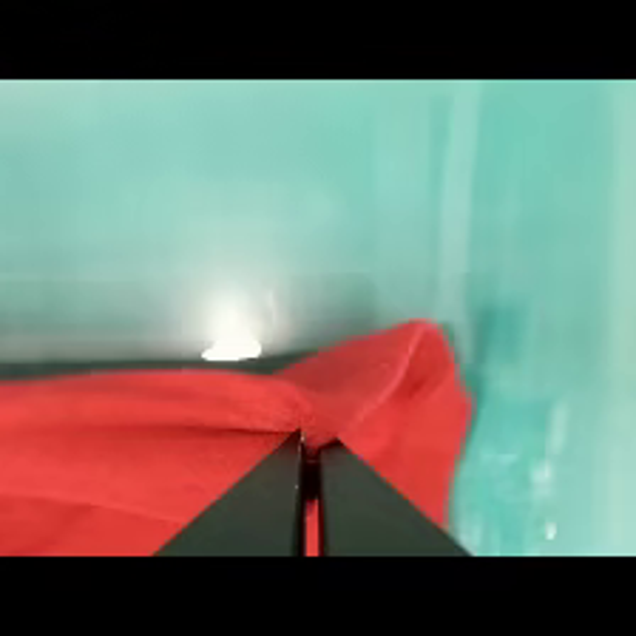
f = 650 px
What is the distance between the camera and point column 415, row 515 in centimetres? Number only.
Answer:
11.6
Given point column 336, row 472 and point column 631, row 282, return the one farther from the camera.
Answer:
point column 631, row 282
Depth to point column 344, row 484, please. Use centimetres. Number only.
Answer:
13.1
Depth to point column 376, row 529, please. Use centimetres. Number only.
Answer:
11.1
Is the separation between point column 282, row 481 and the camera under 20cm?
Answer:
yes
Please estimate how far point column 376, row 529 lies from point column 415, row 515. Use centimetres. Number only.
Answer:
1.0
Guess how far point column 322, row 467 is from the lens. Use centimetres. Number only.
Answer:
14.1
